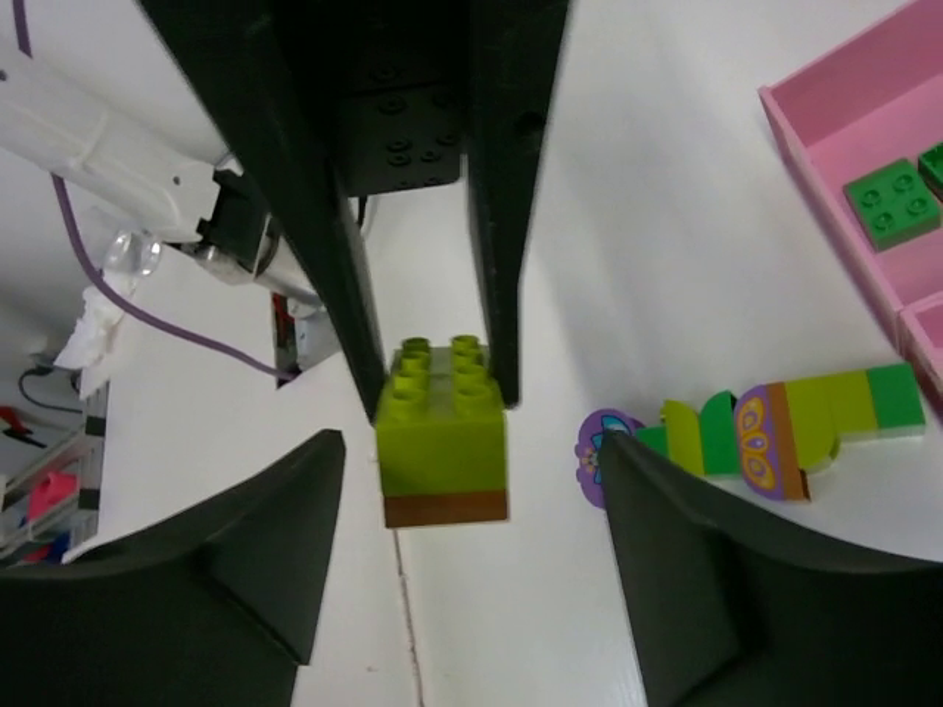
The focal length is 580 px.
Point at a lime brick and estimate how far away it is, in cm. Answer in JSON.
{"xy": [439, 416], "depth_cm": 14.0}
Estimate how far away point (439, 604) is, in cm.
43.5
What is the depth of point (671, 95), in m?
0.437
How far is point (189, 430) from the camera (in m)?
0.701
